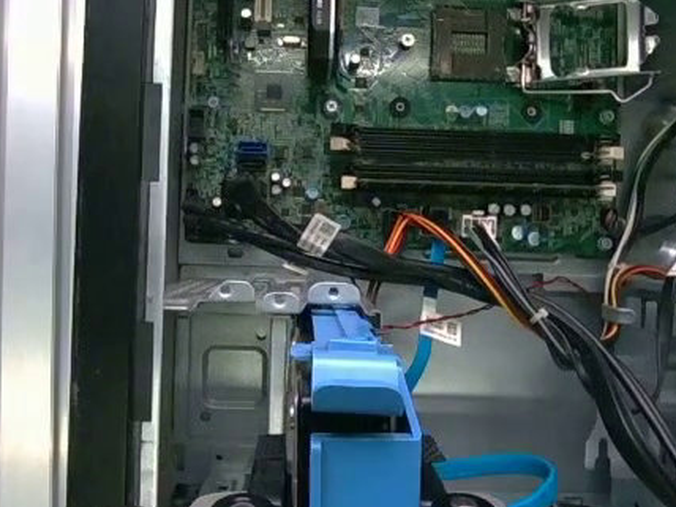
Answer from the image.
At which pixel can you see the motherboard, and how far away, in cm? x=431, y=43, 35 centimeters
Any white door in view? nope
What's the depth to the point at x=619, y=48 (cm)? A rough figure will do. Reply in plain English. About 35 centimeters.
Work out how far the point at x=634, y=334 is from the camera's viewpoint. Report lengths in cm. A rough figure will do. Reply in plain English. The point at x=634, y=334 sits about 33 centimeters away.
